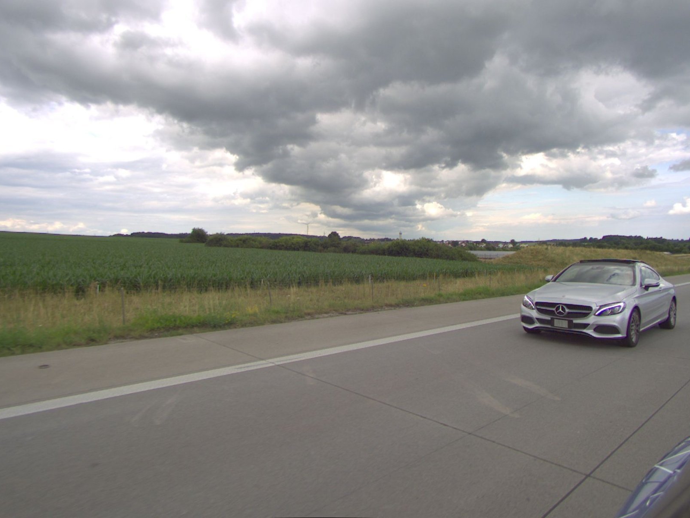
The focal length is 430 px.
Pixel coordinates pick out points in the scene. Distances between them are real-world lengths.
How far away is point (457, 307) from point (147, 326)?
320 inches

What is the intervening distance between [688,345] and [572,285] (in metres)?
1.87

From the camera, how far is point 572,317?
7.60 meters

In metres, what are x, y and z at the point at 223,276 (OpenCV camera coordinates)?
(-7.22, 0.99, 25.11)

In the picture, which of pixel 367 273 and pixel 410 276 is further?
pixel 410 276

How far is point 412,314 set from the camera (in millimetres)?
10680

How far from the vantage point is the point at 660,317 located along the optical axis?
27.7 feet

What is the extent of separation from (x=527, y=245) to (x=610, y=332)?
234 ft

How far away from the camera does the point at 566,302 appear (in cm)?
786

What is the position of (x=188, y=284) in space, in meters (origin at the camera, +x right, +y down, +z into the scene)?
(-8.97, 1.41, 24.08)

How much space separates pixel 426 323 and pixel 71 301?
52.3 feet

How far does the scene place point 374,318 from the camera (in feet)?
33.4

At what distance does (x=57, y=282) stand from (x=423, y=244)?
218 feet

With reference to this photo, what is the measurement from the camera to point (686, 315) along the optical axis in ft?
36.3

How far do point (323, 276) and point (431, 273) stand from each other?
41.6ft

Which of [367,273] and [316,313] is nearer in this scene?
[316,313]

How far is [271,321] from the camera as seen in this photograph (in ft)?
30.3

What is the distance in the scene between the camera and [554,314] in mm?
7691

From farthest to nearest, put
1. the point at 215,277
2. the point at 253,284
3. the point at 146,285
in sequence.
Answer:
the point at 253,284
the point at 215,277
the point at 146,285

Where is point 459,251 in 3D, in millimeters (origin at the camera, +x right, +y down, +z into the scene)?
(20099, -1309, 76398)

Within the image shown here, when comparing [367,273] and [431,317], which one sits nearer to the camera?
[431,317]

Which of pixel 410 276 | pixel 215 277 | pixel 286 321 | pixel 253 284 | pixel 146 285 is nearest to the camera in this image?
pixel 286 321

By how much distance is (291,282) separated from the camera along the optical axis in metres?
28.6
